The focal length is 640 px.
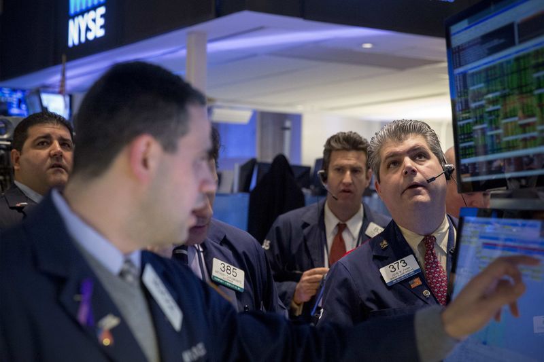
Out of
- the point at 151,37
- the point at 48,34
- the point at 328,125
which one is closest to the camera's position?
the point at 151,37

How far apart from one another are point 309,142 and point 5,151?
30.2ft

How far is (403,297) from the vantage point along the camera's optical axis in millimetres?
2146

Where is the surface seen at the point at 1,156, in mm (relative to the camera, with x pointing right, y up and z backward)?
(-1739, 157, -4125)

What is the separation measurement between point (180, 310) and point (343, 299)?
813 millimetres

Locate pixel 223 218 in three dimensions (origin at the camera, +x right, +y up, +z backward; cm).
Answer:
(-45, -34, -591)

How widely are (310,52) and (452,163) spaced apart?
13.1 ft

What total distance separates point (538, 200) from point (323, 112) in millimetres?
11334

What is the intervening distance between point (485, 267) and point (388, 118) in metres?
12.1

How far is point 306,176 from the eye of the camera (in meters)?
6.80

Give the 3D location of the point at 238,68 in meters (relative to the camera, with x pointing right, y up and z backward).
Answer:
(-0.42, 1.39, -7.99)

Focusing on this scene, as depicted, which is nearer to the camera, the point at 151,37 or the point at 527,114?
the point at 527,114

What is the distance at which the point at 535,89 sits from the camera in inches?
52.1

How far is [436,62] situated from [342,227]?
4.16 meters

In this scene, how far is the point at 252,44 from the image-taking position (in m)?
6.34

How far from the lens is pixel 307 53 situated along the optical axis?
7.04m

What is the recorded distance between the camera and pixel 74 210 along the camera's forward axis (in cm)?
131

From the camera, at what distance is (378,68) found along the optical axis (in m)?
7.88

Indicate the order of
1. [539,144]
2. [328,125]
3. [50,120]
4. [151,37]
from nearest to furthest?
[539,144] < [50,120] < [151,37] < [328,125]

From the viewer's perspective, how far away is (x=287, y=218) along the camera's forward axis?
4.06 metres

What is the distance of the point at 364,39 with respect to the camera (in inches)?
241

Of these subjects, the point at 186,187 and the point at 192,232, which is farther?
the point at 192,232
